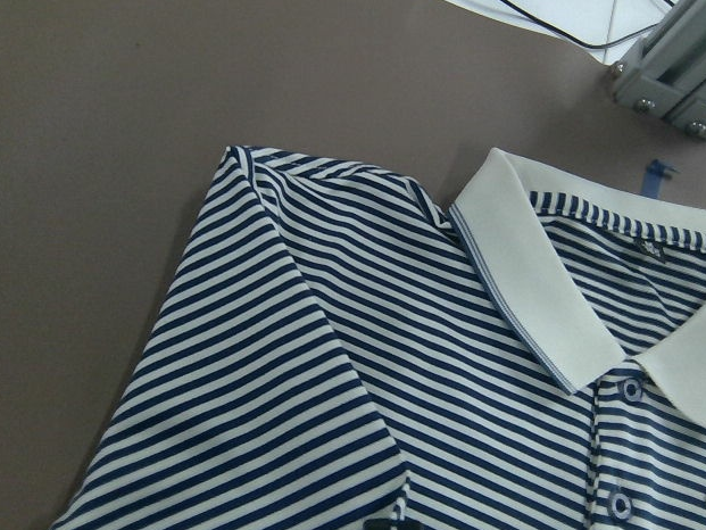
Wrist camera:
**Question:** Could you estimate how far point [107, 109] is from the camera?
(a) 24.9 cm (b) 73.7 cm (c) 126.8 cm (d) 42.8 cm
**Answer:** (a)

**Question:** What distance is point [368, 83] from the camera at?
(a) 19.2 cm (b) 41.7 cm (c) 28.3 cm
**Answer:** (c)

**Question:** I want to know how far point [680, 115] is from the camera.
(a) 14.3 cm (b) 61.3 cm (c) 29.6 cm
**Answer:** (c)

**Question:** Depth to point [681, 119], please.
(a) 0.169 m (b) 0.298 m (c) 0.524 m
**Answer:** (b)

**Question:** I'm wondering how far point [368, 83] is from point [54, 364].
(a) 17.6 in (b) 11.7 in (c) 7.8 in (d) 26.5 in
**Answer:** (c)

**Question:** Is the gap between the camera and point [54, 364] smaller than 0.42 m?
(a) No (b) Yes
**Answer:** (b)

